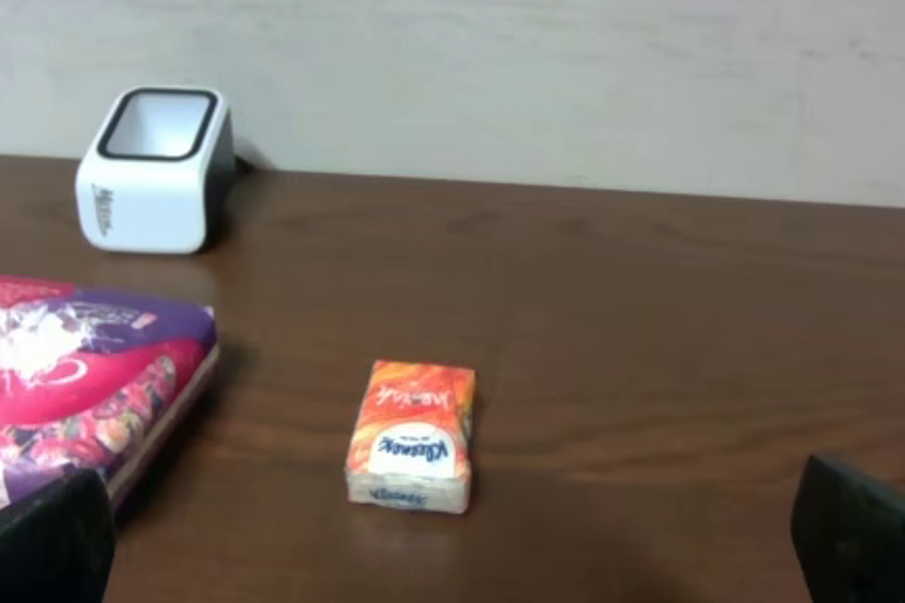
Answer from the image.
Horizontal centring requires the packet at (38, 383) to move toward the right.
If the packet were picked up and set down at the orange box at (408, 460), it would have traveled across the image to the right.
